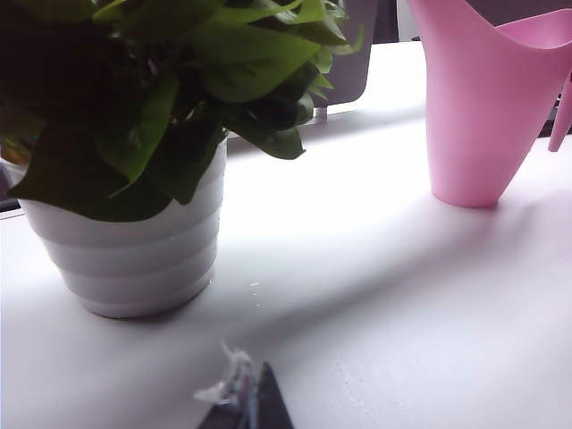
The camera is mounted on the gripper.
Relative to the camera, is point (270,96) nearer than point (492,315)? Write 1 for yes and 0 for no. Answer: 1
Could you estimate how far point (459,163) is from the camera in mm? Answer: 447
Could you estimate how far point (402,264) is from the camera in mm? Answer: 374
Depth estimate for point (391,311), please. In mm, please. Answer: 320
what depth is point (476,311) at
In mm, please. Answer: 322
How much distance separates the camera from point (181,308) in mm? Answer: 317
